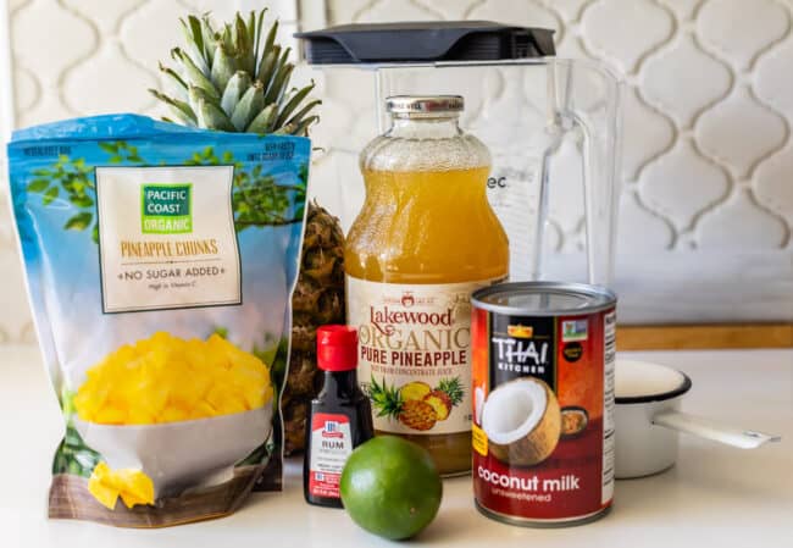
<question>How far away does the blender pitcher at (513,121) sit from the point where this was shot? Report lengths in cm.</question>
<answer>About 124.5 cm.</answer>
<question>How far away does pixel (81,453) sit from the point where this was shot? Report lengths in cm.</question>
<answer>About 97.5 cm.</answer>
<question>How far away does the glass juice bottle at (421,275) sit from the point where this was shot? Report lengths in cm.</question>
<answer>About 99.9 cm.</answer>
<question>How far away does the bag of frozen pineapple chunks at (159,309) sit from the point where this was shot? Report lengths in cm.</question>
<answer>About 96.5 cm.</answer>
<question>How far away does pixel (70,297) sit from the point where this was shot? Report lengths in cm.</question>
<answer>About 95.6 cm.</answer>
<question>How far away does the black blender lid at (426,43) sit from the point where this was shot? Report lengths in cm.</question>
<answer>About 102.5 cm.</answer>
